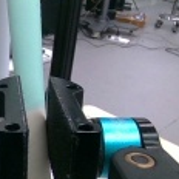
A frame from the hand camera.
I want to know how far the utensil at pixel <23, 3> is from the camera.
The camera is 0.115 m from the utensil at pixel <23, 3>.
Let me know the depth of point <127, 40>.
About 3.914 m.
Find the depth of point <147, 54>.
Maybe 3.647 m.
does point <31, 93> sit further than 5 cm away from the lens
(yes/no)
yes
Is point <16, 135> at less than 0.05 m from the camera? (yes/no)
no
